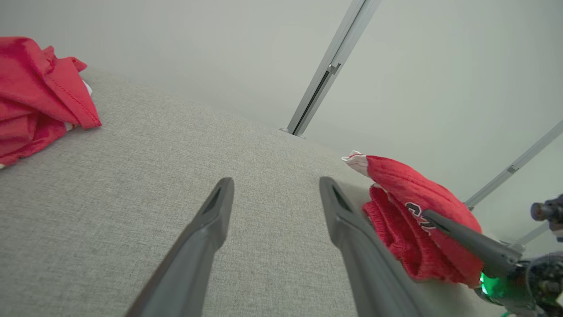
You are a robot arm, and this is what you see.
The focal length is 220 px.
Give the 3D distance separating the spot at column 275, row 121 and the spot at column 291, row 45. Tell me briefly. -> roughly 0.242m
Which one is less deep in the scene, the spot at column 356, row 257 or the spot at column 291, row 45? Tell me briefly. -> It's the spot at column 356, row 257.
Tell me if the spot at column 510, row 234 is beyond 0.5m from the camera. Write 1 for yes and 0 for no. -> 1
